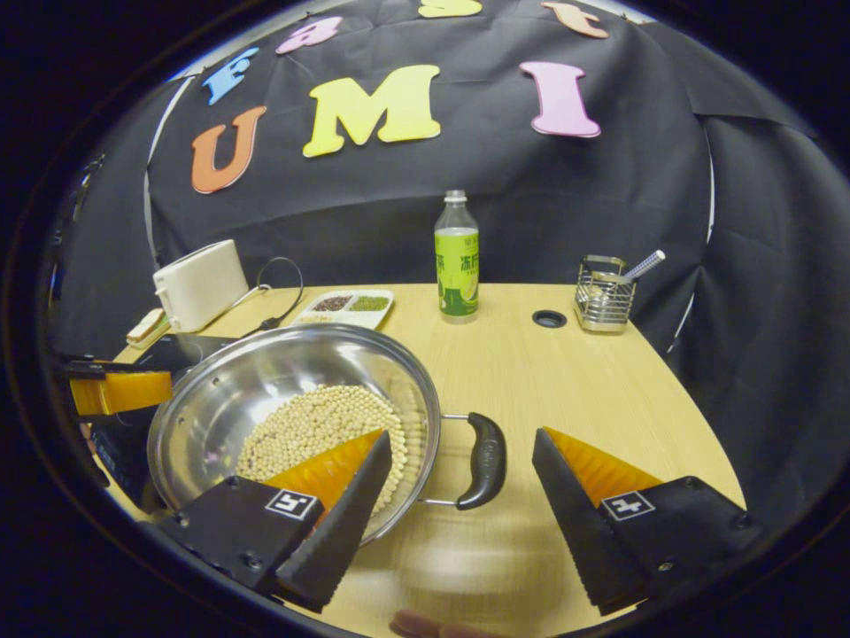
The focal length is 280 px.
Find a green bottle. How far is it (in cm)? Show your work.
Location: (456, 258)
Edges: (435, 254), (479, 254)
Size in pixels = 479 - 435 = 44 px
Real size ~ 6.2 cm
Depth = focal length * real size / size in pixels = 280 * 6.2 / 44 = 39.5 cm
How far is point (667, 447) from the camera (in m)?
0.20
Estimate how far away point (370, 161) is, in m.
0.55
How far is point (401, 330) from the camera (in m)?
0.42
